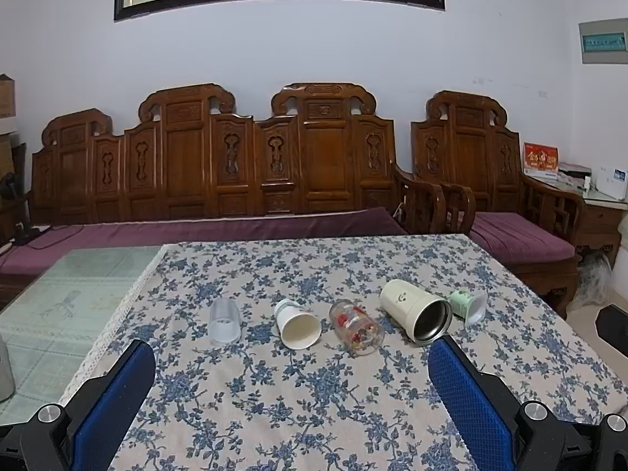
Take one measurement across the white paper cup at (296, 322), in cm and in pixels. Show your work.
Physical size ~ 6.9 cm
Opposite edges: (282, 343), (305, 310)
Size in pixels = sqrt((305 - 282)**2 + (343 - 310)**2) = 40 px
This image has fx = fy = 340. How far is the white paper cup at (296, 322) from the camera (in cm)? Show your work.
Distance from the camera = focal length * physical size / size in pixels = 340 * 6.9 / 40 = 58.6 cm
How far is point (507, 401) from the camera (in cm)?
7.4
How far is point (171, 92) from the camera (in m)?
1.544
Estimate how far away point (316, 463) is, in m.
0.356
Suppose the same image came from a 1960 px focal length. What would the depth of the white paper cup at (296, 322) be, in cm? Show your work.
Distance from the camera = focal length * physical size / size in pixels = 1960 * 6.9 / 40 = 338.1 cm
